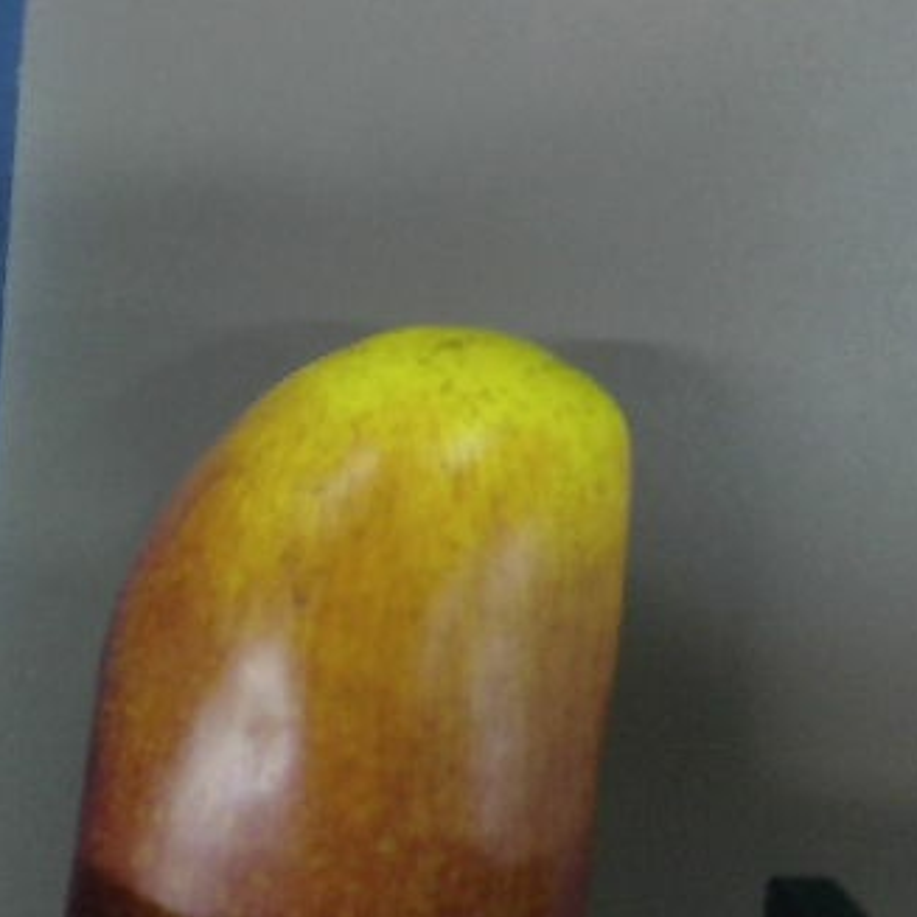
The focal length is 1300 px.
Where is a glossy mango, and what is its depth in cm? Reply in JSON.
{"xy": [332, 859], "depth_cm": 13.5}
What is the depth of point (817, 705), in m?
0.183
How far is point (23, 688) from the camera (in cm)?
19.8
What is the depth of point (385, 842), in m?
0.135
